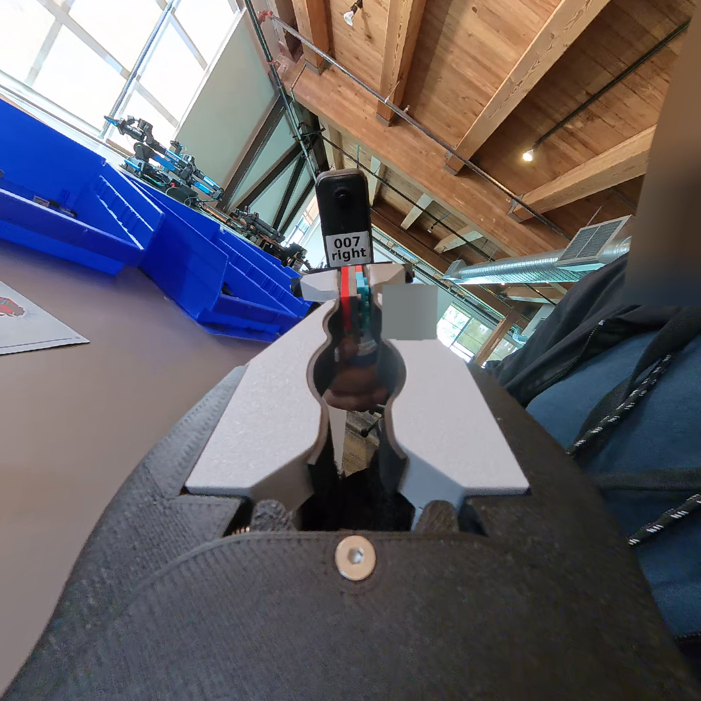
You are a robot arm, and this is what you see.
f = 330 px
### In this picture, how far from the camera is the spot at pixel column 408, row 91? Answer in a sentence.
The spot at pixel column 408, row 91 lies at roughly 162.5 inches from the camera.

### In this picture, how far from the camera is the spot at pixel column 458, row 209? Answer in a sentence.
The spot at pixel column 458, row 209 lies at roughly 191.1 inches from the camera.

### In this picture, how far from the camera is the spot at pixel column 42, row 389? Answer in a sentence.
The spot at pixel column 42, row 389 lies at roughly 8.4 inches from the camera.

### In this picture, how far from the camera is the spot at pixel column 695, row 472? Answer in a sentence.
The spot at pixel column 695, row 472 lies at roughly 6.7 inches from the camera.

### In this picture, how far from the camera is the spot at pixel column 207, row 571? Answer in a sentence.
The spot at pixel column 207, row 571 lies at roughly 2.0 inches from the camera.

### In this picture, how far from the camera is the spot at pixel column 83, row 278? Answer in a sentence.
The spot at pixel column 83, row 278 lies at roughly 14.7 inches from the camera.

